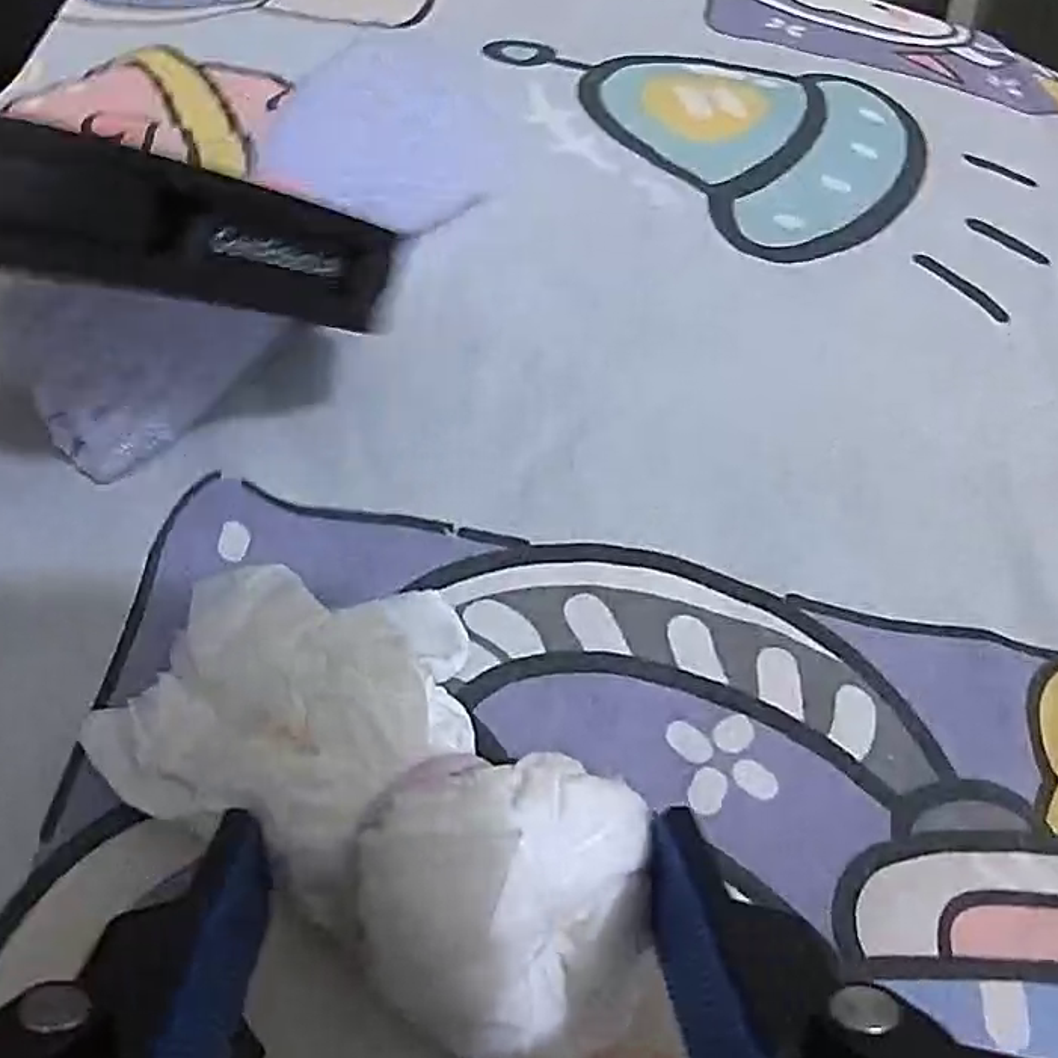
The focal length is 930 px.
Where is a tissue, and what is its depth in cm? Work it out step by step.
Location: (400, 791)
Edges: (353, 904), (645, 916)
Apparent span = √((645 - 353)² + (916 - 904)²) = 292 px
Actual span ≈ 3.7 cm
Depth = focal length × actual span / apparent span = 930 × 3.7 / 292 = 11.8 cm
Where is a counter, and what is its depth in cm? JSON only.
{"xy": [989, 459], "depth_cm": 18.7}
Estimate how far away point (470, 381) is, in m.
0.199
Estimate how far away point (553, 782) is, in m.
0.113
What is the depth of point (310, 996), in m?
0.123
